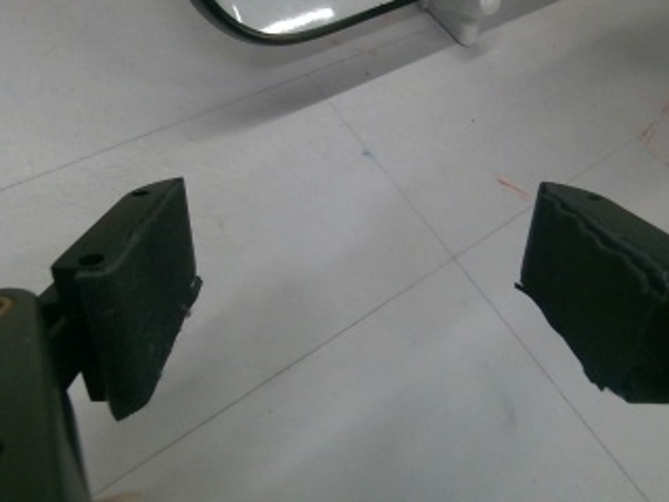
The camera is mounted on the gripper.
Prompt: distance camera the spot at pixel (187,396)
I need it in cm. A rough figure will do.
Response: approximately 12 centimeters

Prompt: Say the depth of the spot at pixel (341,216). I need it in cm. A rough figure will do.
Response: approximately 15 centimeters

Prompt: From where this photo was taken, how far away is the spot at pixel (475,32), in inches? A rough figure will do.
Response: approximately 8 inches

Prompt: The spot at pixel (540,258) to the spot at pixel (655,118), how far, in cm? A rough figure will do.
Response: approximately 16 centimeters

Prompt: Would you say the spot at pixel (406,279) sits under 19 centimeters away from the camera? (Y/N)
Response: Y

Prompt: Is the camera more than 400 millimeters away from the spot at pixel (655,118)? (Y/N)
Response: N

